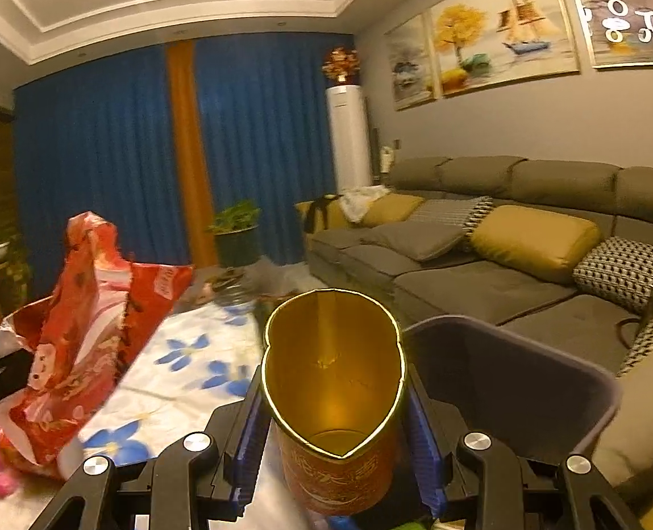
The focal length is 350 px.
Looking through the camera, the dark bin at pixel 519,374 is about 27.7 centimeters away.
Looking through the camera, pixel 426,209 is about 213.2 centimeters away.
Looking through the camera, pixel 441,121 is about 244.3 centimeters away.
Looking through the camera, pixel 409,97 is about 271.7 centimeters away.
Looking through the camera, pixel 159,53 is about 265.7 centimeters away.
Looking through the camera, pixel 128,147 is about 275.1 centimeters away.
